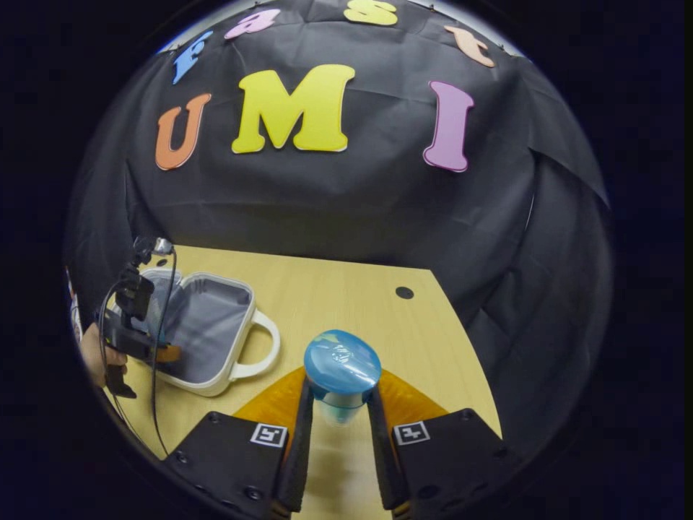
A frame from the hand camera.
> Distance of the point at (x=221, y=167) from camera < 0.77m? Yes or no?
Yes
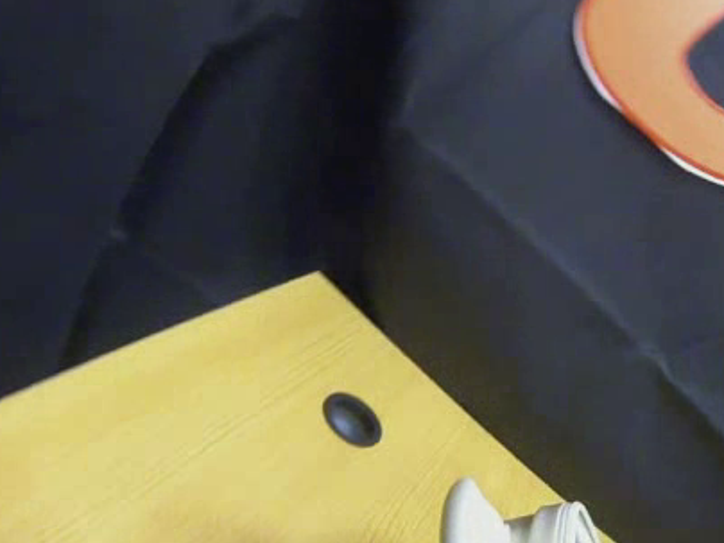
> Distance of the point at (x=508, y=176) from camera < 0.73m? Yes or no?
Yes
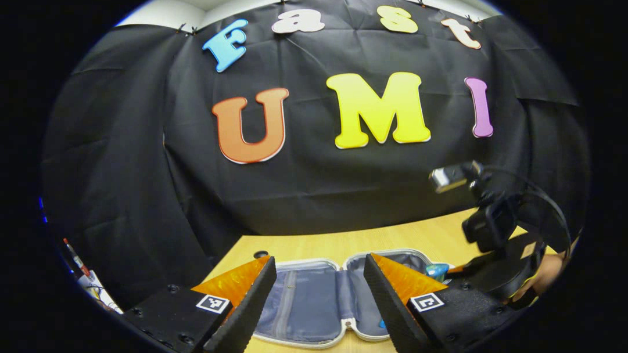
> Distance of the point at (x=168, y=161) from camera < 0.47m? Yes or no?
No
